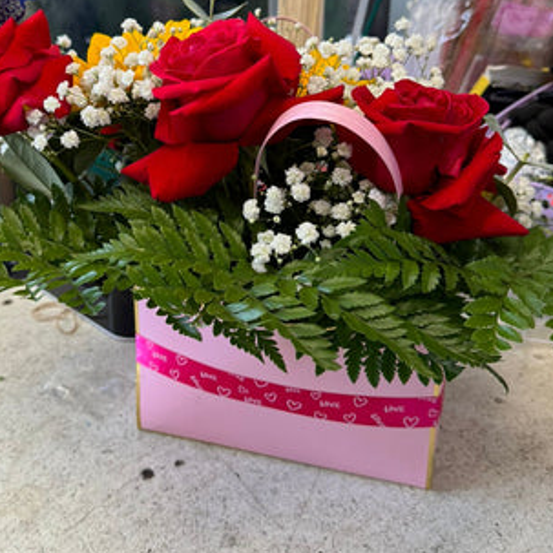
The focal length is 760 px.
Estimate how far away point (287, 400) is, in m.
0.613
